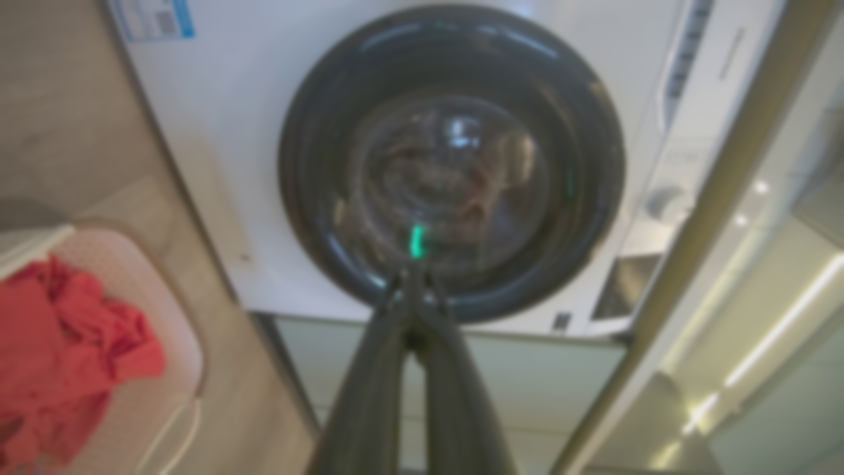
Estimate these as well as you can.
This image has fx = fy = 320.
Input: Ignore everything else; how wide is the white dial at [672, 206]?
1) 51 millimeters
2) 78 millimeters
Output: 1) 51 millimeters
